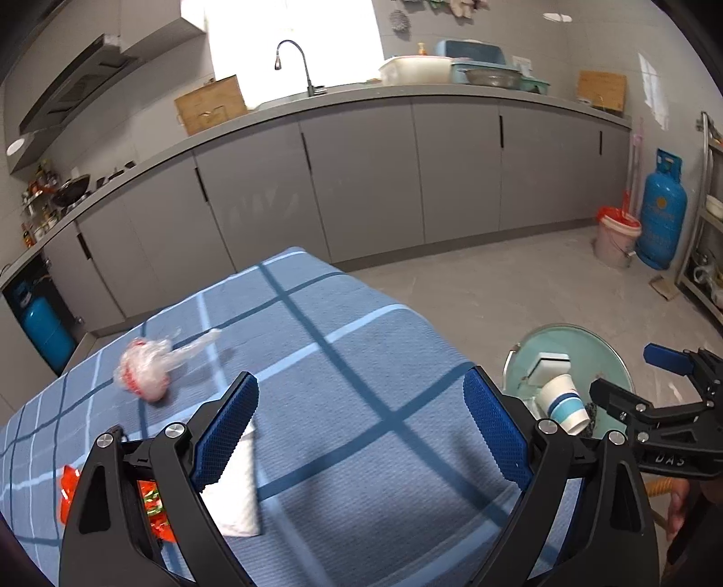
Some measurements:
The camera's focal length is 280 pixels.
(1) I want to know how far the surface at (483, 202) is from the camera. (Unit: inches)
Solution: It's 44.3 inches away.
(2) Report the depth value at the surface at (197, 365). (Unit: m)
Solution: The surface at (197, 365) sits about 0.255 metres away.
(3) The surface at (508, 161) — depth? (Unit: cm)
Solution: About 101.3 centimetres.
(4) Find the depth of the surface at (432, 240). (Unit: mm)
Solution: 1211 millimetres from the camera.
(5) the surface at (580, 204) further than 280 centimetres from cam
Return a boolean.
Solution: false
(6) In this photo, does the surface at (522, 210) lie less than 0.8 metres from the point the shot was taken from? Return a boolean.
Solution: false
